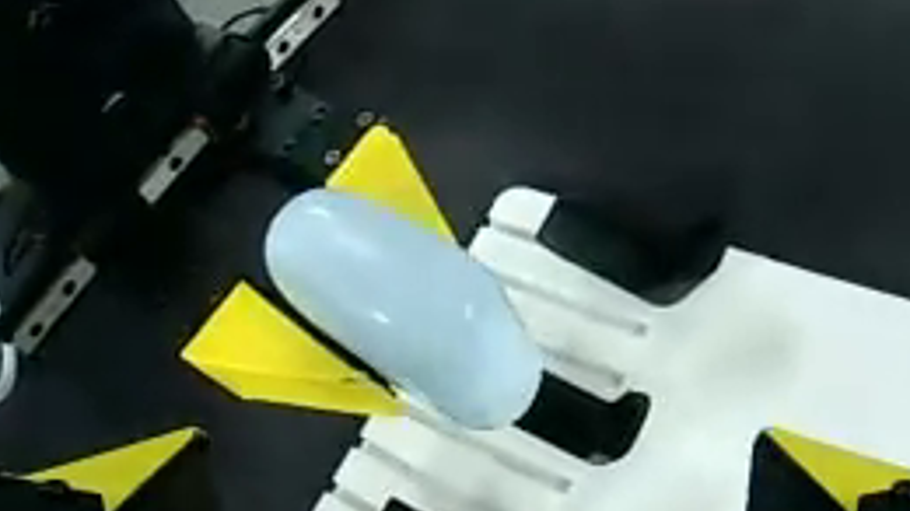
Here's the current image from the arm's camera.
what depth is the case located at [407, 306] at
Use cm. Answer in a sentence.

Along the camera's viewing axis, the case located at [407, 306] is 11.5 cm out.

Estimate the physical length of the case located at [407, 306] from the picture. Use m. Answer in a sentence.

Judging from the image, the case located at [407, 306] is about 0.056 m long.

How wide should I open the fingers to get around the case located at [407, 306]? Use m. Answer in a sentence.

The case located at [407, 306] measures 0.025 m across.

